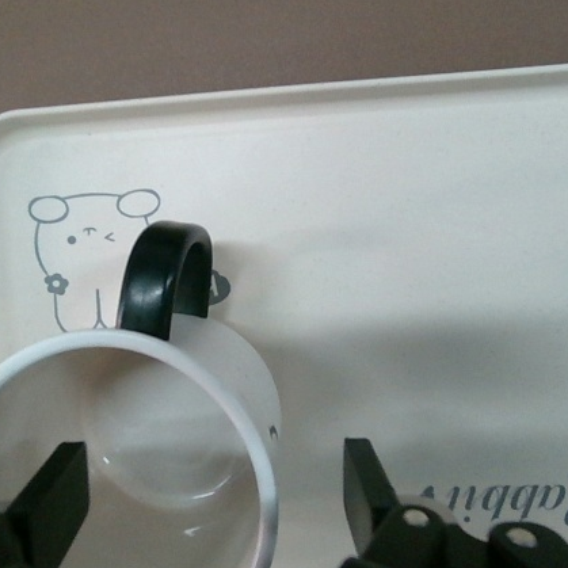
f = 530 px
Query: Turning the photo upside down by spinning it 180 degrees, on which side would the handle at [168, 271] appear, right or left?
[A] right
[B] left
Result: [A]
Query: Suppose I mirror this picture across its horizontal axis. Would the handle then appear on the right or left?
[A] left
[B] right
Result: [A]
